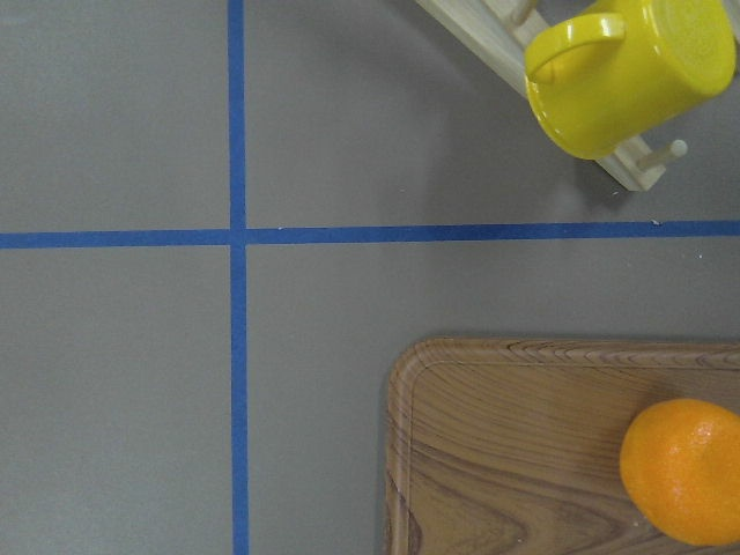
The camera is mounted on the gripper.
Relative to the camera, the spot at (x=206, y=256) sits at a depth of 343 mm.
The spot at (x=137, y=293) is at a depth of 344 mm.
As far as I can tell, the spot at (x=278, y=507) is 343 mm from the camera.
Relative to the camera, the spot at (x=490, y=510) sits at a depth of 326 mm.
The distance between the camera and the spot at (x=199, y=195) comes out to 343 mm.
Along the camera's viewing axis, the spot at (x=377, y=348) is 342 mm out.
